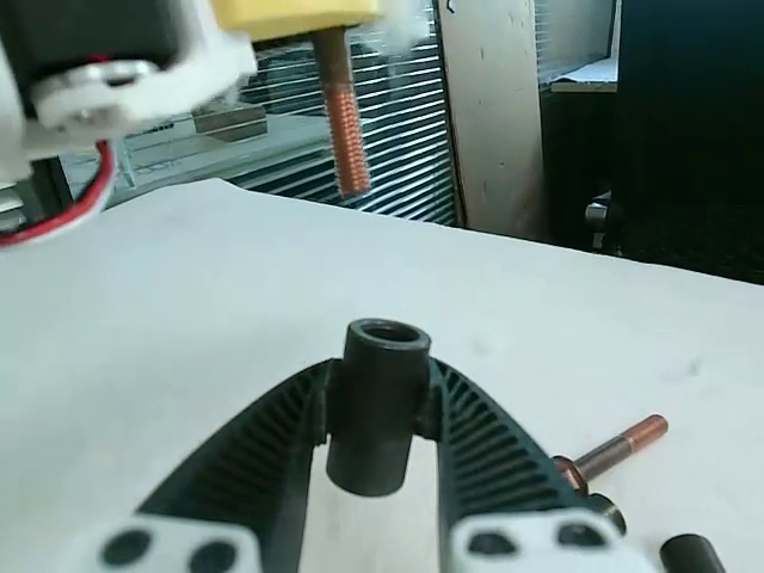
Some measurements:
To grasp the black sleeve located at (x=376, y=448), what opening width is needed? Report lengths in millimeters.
about 20 millimeters

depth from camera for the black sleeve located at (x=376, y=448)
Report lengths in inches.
about 4.7 inches

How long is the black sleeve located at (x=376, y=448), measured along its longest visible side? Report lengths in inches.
about 1.6 inches

